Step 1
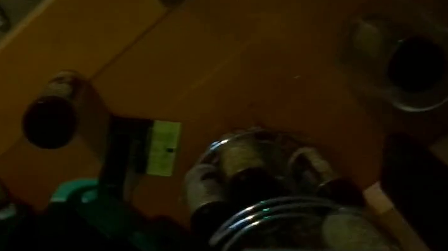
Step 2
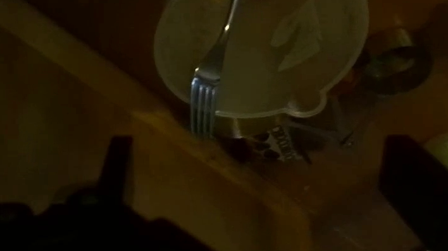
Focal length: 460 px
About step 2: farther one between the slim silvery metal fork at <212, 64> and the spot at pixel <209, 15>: The spot at pixel <209, 15>.
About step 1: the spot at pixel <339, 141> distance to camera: 534 mm.
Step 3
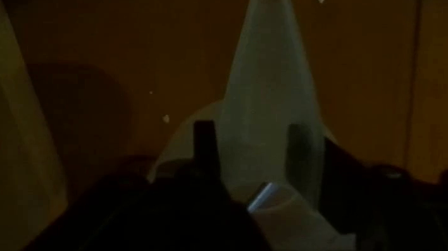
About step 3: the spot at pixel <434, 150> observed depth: 421 mm.
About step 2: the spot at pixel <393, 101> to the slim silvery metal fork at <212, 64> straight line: 293 mm.
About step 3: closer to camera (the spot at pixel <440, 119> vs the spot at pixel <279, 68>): The spot at pixel <279, 68>.
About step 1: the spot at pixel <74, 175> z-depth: 507 mm.
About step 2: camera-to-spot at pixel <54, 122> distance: 367 mm.
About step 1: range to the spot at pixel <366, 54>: 446 mm.
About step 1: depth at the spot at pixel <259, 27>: 461 mm.
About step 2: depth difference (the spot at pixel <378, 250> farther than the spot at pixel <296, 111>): 502 mm.
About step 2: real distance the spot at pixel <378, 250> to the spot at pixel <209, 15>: 603 mm.
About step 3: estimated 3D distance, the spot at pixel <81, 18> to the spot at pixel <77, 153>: 139 mm.
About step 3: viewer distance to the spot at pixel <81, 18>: 353 mm.
